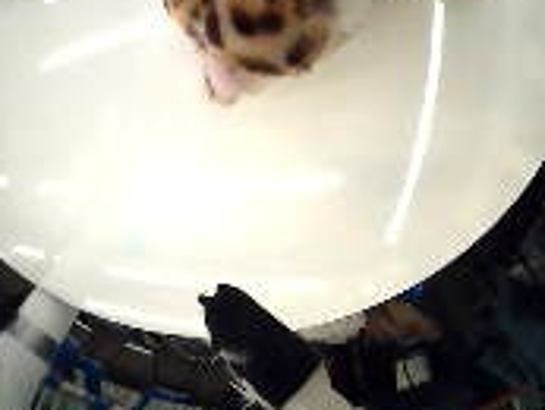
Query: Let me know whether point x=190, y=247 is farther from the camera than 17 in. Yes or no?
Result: No.
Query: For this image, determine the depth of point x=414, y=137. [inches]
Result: 5.1 in.
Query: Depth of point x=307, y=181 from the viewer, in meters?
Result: 0.149 m.
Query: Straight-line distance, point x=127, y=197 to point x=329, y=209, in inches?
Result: 5.8 in.
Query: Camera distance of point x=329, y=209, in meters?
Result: 0.163 m.
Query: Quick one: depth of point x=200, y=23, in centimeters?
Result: 5.4 cm.
